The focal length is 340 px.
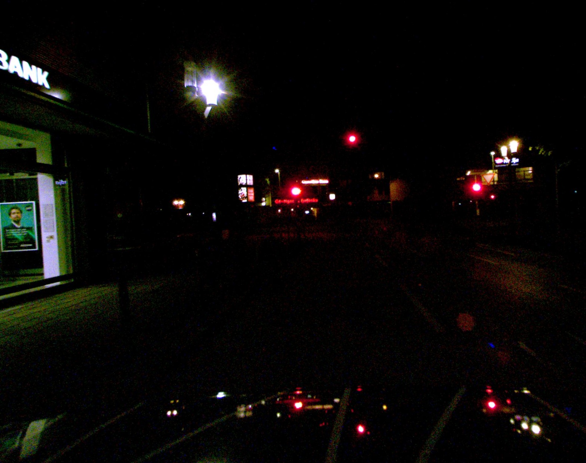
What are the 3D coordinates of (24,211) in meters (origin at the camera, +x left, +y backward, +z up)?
(6.37, -9.76, 0.55)

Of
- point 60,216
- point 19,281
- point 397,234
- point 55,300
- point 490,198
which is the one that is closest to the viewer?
point 55,300

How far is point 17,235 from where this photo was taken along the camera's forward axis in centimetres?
989

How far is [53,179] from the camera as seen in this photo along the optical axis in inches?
328

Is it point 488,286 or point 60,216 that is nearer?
point 488,286

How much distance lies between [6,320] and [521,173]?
47.2 metres

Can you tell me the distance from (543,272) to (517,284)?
5.33 ft

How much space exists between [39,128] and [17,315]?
139 inches

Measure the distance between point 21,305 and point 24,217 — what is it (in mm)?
3178

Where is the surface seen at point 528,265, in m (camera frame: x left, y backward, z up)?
(-6.89, -8.79, -0.97)

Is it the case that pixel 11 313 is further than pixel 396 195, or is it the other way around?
pixel 396 195

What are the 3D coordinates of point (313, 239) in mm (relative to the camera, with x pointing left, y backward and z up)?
(-1729, -21529, -472)

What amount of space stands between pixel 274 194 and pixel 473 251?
45023 mm

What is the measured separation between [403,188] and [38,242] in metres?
56.3

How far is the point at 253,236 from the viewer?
28.7 metres

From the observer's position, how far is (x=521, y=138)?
37.9 meters

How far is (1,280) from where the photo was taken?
1043cm

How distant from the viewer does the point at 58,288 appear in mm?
8720

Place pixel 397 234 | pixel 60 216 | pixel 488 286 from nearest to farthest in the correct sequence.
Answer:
pixel 488 286 → pixel 60 216 → pixel 397 234

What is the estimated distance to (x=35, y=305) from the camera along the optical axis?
25.9 ft

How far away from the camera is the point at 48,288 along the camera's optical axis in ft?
26.9

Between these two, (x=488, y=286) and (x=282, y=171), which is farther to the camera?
(x=282, y=171)

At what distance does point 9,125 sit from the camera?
289 inches
